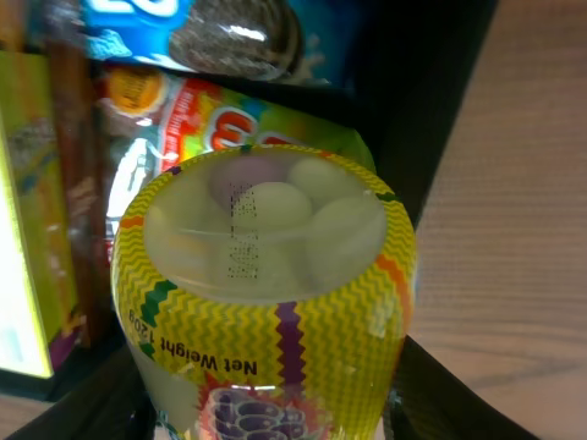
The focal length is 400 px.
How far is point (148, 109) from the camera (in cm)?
14.9
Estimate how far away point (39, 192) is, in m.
0.118
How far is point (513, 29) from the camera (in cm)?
15.0
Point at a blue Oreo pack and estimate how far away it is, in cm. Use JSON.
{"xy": [264, 40], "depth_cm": 12.1}
